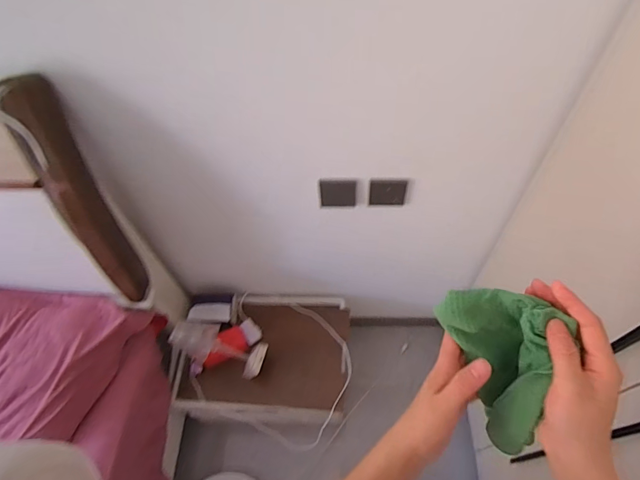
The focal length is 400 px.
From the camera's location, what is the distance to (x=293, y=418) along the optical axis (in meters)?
1.22

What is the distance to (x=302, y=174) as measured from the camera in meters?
1.22

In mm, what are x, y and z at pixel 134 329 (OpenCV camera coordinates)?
(-492, 238, 1095)

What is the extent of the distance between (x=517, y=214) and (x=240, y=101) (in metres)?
0.73

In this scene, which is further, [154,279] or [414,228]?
[414,228]

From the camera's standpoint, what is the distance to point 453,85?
3.318 ft

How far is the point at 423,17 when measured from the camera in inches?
36.93

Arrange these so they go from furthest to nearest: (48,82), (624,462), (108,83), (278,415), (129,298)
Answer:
(278,415), (129,298), (108,83), (48,82), (624,462)

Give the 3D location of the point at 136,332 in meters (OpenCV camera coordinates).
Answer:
(-0.488, 0.246, 1.095)

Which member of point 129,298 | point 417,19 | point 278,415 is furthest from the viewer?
point 278,415

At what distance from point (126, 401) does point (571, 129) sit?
118.5 centimetres

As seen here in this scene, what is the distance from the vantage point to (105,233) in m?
0.96

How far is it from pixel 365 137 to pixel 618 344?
77.8 cm

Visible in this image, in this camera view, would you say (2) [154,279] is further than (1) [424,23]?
Yes

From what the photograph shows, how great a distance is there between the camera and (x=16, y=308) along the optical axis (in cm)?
107.5

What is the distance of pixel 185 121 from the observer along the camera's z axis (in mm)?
982

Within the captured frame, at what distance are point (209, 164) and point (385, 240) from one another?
0.58 metres

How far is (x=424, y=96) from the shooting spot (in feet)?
3.37

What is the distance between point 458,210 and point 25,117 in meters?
1.01

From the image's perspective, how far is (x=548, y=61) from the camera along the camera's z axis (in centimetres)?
90.1

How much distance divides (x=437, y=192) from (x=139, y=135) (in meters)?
0.79

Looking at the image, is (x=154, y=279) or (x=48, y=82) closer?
(x=48, y=82)

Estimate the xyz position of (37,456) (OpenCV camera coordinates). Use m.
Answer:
(-0.336, 0.257, 0.498)
